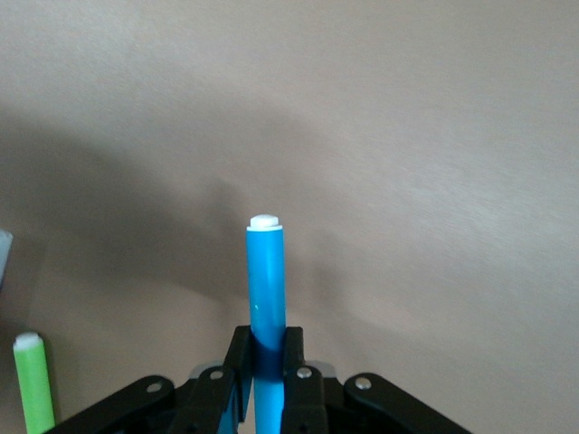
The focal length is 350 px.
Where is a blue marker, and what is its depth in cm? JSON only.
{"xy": [266, 267], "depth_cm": 14.2}
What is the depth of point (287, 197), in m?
0.206
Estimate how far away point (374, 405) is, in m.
0.098
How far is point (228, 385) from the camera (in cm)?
11.1
